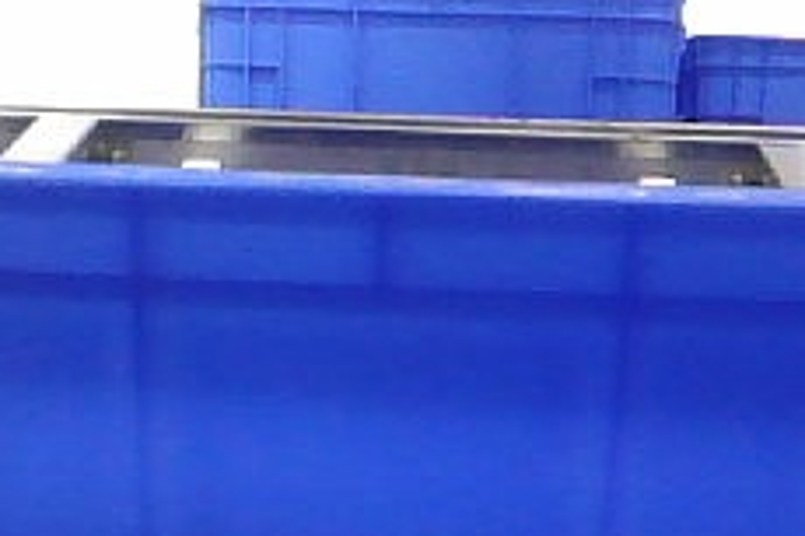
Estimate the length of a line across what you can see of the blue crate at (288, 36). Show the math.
True size ≈ 42.3 cm
Edge pixels: (202, 38), (681, 53)
Size in the image = √((681 − 202)² + (53 − 38)²) = 479 px
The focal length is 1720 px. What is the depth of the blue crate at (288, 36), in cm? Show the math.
Distance from the camera = focal length × true size / size in the image = 1720 × 42.3 / 479 = 151.9 cm
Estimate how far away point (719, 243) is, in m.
0.477
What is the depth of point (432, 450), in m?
0.505
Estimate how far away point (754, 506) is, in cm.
50.6
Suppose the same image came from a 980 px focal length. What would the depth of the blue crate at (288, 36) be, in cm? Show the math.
Distance from the camera = focal length × true size / size in the image = 980 × 42.3 / 479 = 86.5 cm
